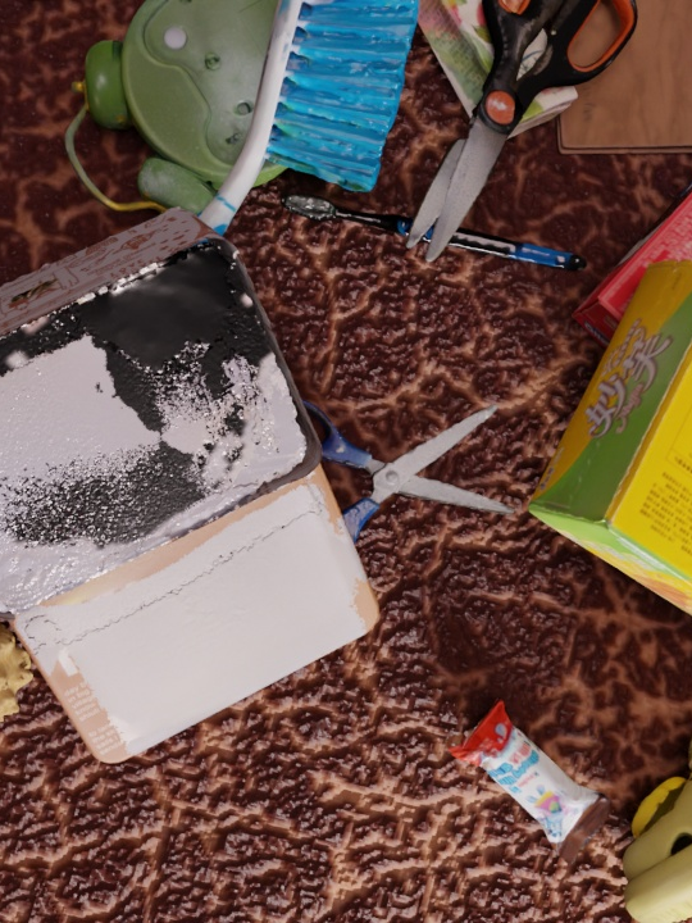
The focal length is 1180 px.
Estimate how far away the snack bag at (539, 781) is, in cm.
68.1
